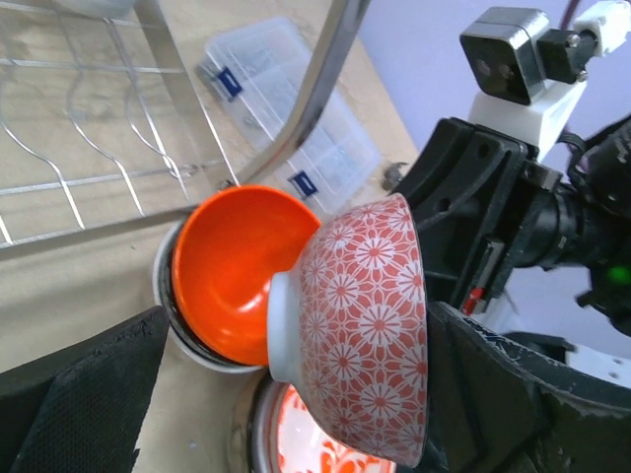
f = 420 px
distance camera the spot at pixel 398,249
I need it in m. 0.141 metres
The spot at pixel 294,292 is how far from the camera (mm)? 154 millimetres
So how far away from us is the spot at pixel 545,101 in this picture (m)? 0.210 metres
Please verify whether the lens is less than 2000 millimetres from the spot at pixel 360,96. yep
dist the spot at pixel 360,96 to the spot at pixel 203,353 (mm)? 480 millimetres
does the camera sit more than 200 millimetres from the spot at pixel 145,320 nope
